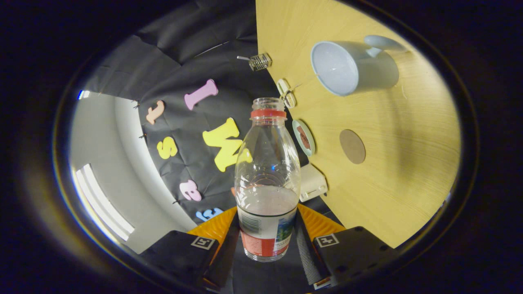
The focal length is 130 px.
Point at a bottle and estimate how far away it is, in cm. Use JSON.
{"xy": [267, 164], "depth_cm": 9.8}
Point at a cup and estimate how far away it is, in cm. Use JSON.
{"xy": [347, 79], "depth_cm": 13.7}
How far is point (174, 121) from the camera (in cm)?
92.4
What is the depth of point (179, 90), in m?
0.833
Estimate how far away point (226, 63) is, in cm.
75.8
